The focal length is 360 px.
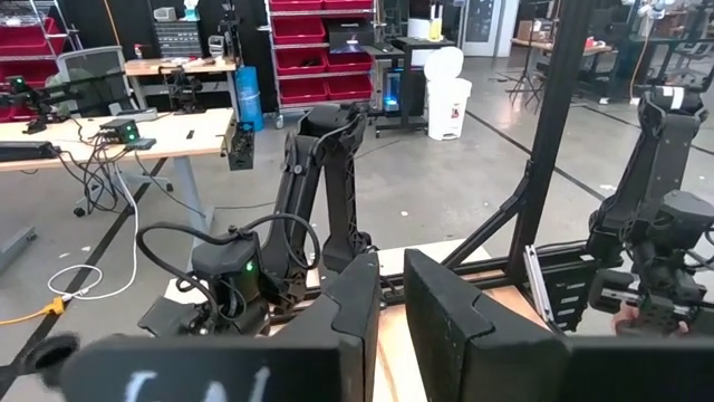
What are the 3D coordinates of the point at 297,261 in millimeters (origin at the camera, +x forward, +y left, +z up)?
(490, 85, -78)

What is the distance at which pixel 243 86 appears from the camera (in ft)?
13.17

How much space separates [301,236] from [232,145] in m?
1.71

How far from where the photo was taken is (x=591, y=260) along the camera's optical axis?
839 mm

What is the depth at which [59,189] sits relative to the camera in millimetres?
3010

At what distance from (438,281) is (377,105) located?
4.52 metres

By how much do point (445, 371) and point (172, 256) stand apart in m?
2.52

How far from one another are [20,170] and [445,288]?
86.56 inches

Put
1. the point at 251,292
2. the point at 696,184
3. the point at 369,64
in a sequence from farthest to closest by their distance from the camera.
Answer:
1. the point at 369,64
2. the point at 696,184
3. the point at 251,292

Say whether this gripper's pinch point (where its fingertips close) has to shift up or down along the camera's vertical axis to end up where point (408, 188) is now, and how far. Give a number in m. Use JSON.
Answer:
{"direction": "up", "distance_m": 0.155}

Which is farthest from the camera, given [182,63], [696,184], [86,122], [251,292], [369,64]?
[369,64]

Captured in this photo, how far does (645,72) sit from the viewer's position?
16.219 feet

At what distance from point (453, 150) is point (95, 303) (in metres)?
3.20

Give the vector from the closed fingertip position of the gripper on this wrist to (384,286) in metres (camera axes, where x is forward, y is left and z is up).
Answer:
(0.662, -0.042, -0.156)

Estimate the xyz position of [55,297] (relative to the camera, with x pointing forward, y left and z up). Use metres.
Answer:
(1.966, 1.677, -0.513)

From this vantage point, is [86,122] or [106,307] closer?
[106,307]

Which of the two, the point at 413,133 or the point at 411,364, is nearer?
the point at 411,364

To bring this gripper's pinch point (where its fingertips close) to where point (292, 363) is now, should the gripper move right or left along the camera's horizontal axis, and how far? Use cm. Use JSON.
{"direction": "left", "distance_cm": 1.7}

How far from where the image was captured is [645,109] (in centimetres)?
68.0

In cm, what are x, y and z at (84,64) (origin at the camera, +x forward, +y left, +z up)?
(235.2, 181.6, 92.2)

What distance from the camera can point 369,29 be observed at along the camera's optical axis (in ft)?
13.21

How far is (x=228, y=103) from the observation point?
4.07 meters

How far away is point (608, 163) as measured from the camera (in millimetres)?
3399

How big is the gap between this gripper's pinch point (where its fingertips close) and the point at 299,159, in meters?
0.40

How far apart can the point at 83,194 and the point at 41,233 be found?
553mm

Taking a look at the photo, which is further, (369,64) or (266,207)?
(369,64)

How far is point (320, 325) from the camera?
6.3 cm
